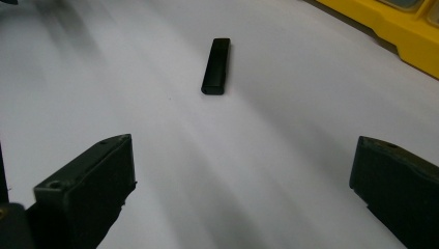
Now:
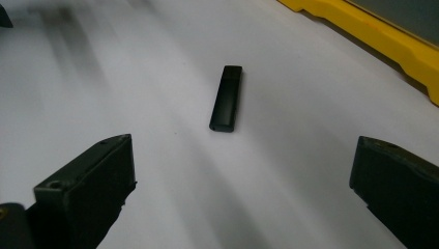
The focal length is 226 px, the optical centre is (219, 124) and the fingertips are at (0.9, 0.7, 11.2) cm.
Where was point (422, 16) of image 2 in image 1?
out of view
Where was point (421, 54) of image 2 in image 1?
[389, 15]
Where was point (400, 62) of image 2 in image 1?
[371, 26]
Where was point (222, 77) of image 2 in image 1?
[212, 48]
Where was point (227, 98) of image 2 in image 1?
[217, 63]
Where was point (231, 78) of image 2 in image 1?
[220, 48]
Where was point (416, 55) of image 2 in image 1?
[385, 16]
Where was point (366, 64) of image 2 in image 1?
[342, 32]
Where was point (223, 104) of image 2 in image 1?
[213, 69]
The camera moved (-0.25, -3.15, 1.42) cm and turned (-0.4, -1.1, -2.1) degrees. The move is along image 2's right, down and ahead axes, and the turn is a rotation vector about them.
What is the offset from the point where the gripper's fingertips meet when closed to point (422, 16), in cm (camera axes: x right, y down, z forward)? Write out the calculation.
In image 1: out of view, so can't triangulate
Depth ≈ 15.3 cm
Right of the camera ≈ 13.9 cm
Down from the camera ≈ -7.4 cm
From the fingertips = (right, down, depth) − fingertips = (13.9, -7.4, 15.3) − (0.9, 0.7, 11.2) = (13.0, -8.1, 4.1) cm
Between the fingers? no
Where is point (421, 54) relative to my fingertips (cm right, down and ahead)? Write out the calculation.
In image 1: (389, 15)
Lens distortion: small
With the camera's turn undone = (389, 15) rotated by (0.4, 1.1, 2.1) degrees = (400, 18)
Shift in y = 18 − 54 = -36 px
Pixels from centre = 18 − 124 = -106 px
Depth = (focal length × move down − pixels from centre × move ahead) / shift = (226 × (-3.15) − (-106) × 1.42) / (-36) = (-711.9 − (-150.52)) / (-36) = -561.38 / (-36) = 15.6 cm
Right of the camera ≈ 14.1 cm
Down from the camera ≈ -4.9 cm
From the fingertips = (right, down, depth) − fingertips = (14.1, -4.9, 15.6) − (0.9, 0.7, 11.2) = (13.2, -5.6, 4.4) cm
Between the fingers? no
